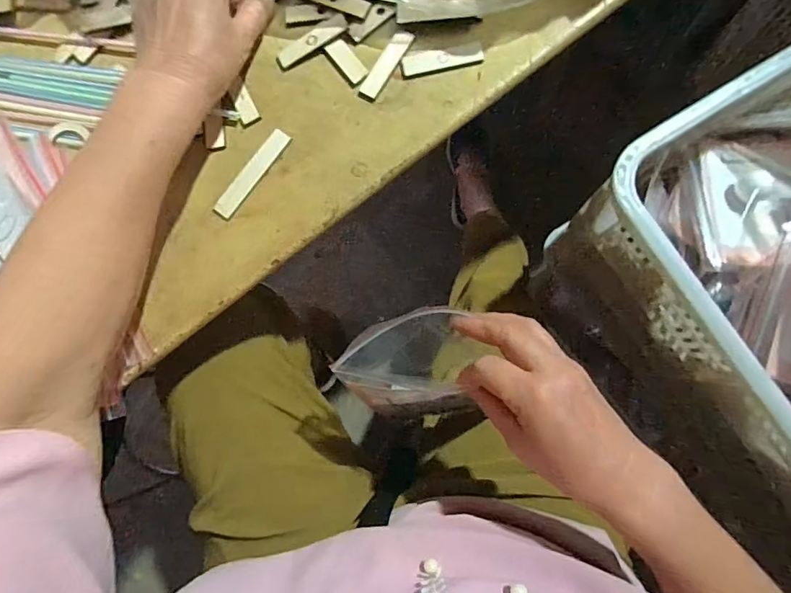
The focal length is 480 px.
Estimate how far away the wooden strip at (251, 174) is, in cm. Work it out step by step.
Opposite edges: (284, 132), (218, 216)
Actual size ≈ 8.3 cm
Size in pixels = √((284 − 218)² + (216 − 132)²) = 107 px
Distance from the camera = focal length × actual size / size in pixels = 480 × 8.3 / 107 = 37.2 cm
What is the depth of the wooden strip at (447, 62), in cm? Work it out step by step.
Opposite edges: (400, 67), (482, 49)
Actual size ≈ 6.5 cm
Size in pixels = √((482 − 400)² + (67 − 49)²) = 84 px
Distance from the camera = focal length × actual size / size in pixels = 480 × 6.5 / 84 = 37.1 cm
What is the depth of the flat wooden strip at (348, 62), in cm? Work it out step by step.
Opposite edges: (332, 42), (361, 81)
Actual size ≈ 3.8 cm
Size in pixels = √((361 − 332)² + (81 − 42)²) = 49 px
Distance from the camera = focal length × actual size / size in pixels = 480 × 3.8 / 49 = 37.2 cm
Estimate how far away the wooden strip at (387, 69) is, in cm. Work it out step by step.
Opposite edges: (407, 32), (364, 98)
Actual size ≈ 6.1 cm
Size in pixels = √((407 − 364)² + (98 − 32)²) = 79 px
Distance from the camera = focal length × actual size / size in pixels = 480 × 6.1 / 79 = 37.1 cm
